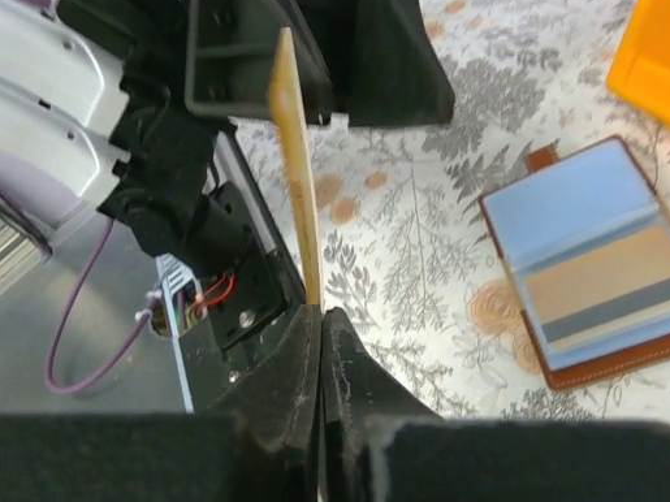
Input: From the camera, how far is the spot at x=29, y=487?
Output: 1.2 inches
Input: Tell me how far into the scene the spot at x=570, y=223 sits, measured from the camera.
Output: 14.2 inches
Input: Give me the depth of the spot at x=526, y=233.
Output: 14.7 inches
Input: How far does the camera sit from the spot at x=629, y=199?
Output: 13.8 inches
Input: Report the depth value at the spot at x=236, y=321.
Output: 18.9 inches
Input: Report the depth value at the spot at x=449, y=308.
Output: 15.3 inches
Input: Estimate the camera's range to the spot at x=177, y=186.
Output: 17.0 inches
